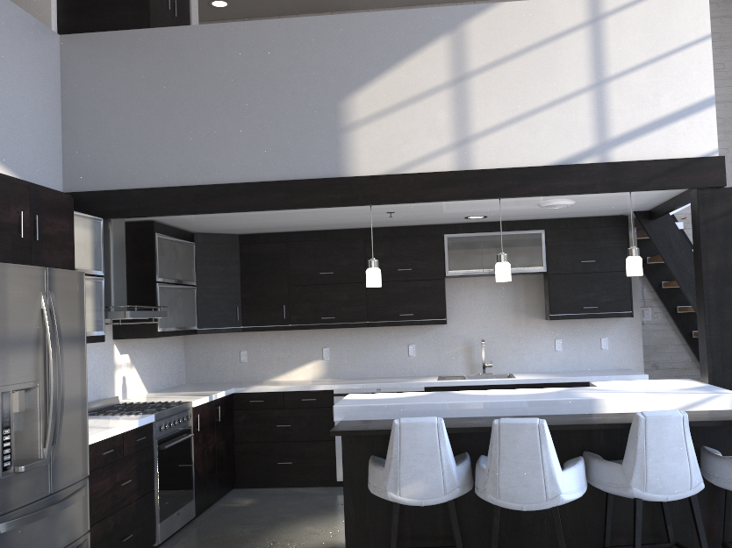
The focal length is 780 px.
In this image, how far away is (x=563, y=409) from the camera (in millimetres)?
4365

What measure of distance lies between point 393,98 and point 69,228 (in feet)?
7.23

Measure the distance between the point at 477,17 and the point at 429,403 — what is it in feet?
8.38

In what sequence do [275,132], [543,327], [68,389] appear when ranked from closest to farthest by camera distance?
[68,389]
[275,132]
[543,327]

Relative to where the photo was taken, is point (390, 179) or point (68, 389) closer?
point (68, 389)

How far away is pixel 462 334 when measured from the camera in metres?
7.32

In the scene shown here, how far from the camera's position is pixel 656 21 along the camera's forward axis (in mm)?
4978

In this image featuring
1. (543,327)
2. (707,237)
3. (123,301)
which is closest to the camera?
(707,237)

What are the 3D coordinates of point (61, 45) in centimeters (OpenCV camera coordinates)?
(-210, -158, 545)

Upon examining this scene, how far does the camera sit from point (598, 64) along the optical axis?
16.4 feet

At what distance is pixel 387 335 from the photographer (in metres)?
7.41

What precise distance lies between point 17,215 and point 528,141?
306 cm

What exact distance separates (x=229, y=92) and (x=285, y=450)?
315 centimetres

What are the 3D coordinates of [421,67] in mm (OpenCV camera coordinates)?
(369, -1362, 5142)

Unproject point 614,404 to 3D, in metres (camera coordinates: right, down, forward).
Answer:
(1.40, 0.74, 4.33)

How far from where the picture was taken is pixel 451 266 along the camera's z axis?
7031 mm

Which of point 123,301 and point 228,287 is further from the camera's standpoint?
point 228,287

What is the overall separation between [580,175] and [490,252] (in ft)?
6.90

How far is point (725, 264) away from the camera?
4.84 m

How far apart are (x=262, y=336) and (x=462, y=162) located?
128 inches

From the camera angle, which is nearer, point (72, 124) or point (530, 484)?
point (530, 484)

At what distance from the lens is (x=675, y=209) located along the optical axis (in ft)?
19.6

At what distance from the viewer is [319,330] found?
7488 millimetres
